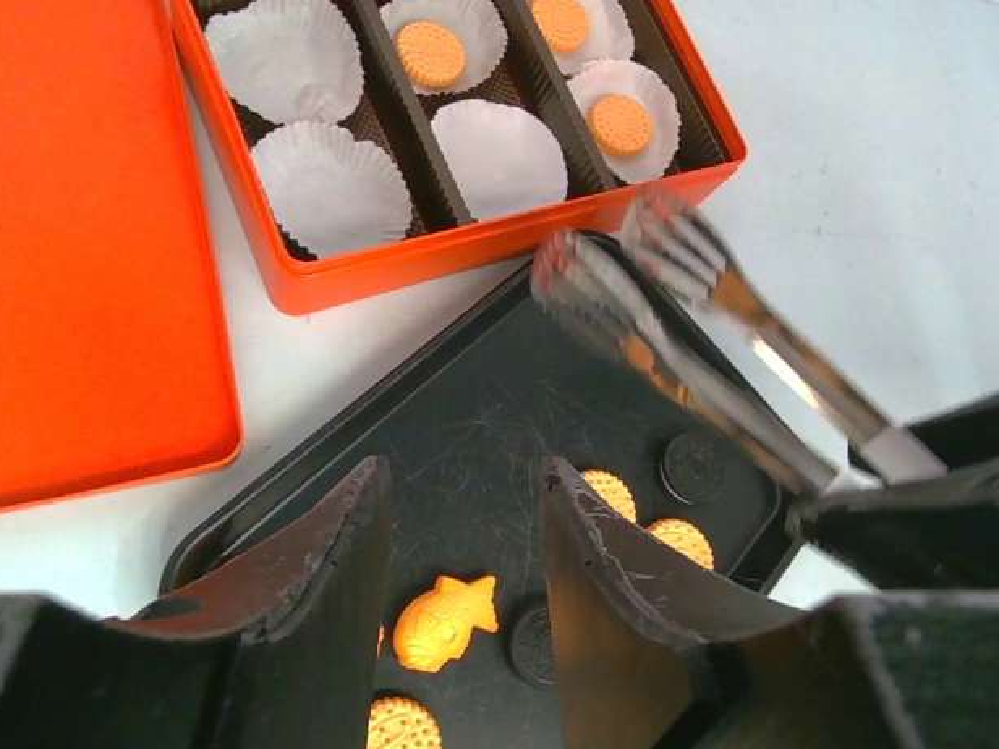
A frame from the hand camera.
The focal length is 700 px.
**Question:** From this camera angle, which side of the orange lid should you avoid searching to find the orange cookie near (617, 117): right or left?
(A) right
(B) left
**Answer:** B

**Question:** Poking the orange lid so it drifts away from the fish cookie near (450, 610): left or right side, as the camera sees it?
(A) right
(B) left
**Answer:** A

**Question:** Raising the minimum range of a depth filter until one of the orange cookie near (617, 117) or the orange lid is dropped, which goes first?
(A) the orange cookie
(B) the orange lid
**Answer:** B

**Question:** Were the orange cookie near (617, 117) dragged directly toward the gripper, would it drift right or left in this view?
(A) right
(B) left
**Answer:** B

